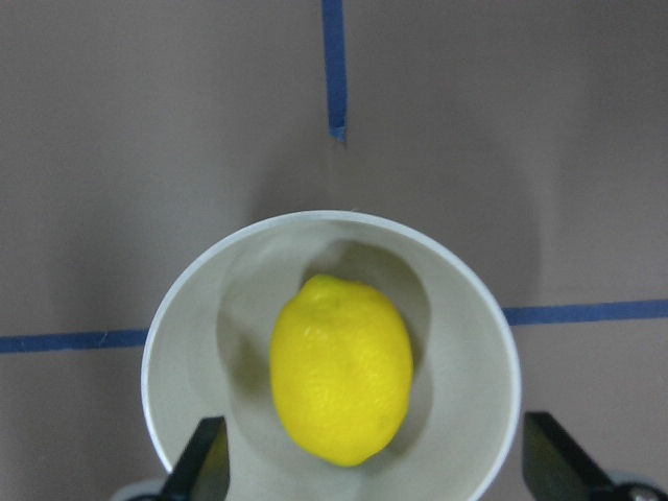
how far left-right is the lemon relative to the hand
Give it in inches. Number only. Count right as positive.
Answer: -0.4
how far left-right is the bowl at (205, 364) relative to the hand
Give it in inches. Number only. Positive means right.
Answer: -3.0
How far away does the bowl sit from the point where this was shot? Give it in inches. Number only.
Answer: 9.1
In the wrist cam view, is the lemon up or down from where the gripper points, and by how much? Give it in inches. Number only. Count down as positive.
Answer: -0.4
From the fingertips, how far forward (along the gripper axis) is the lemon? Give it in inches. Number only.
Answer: 1.9
